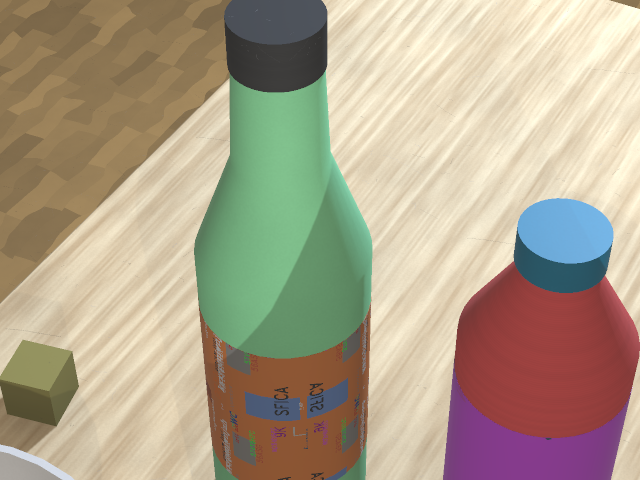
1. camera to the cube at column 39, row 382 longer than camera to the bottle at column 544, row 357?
Yes.
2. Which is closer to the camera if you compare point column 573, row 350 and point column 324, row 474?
Point column 573, row 350 is nearer the lens.
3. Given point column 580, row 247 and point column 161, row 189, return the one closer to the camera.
The closer one is point column 580, row 247.
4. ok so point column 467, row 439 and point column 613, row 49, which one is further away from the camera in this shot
It's point column 613, row 49.
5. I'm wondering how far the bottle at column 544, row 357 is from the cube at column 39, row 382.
Close to 229mm.
